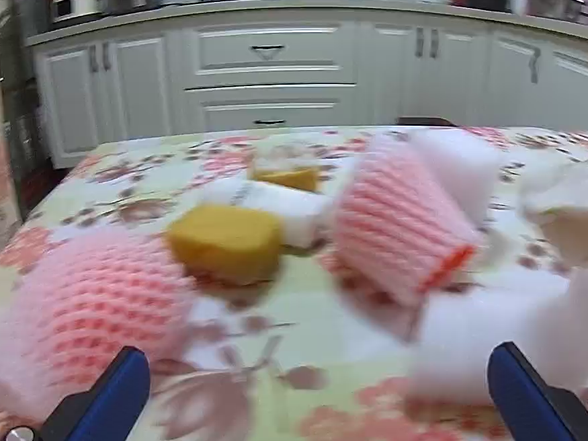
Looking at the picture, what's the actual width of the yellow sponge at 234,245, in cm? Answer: approximately 7.2 cm
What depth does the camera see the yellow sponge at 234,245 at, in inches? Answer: approximately 9.2 in
